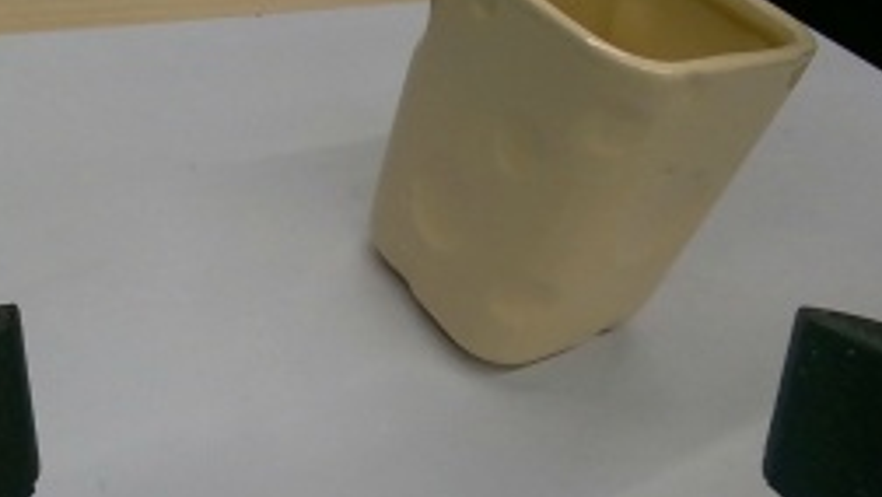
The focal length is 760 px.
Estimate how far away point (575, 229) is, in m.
0.201
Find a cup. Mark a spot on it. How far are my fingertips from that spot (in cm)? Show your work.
Where the fingertips would meet: pixel (418, 339), depth ≈ 11.2 cm
Cup: pixel (579, 131), depth ≈ 18.2 cm
Ahead = object depth − fingertip depth = 18.2 − 11.2 = 7.0 cm
Right of the fingertips ≈ 4.5 cm
Down from the fingertips ≈ -4.9 cm
Distance = √(ahead² + right² + down²) = √(7.0² + 4.5² + (-4.9)²) = 9.7 cm
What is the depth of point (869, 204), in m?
0.370
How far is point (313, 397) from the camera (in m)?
0.226
